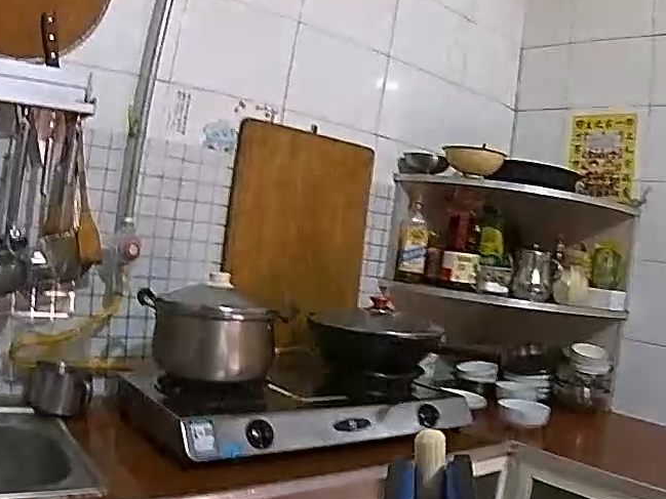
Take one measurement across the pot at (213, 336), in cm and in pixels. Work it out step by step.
Physical size ≈ 19.2 cm
Edges: (201, 284), (224, 384)
Apparent size = √((224 - 201)² + (384 - 284)²) = 103 px
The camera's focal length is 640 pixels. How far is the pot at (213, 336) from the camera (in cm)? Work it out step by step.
Depth = focal length · physical size / apparent size = 640 · 19.2 / 103 = 119.3 cm
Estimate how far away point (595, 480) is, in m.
1.333
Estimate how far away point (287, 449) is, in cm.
109.7
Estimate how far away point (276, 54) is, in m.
1.522
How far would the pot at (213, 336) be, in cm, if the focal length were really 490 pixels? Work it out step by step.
Depth = focal length · physical size / apparent size = 490 · 19.2 / 103 = 91.3 cm
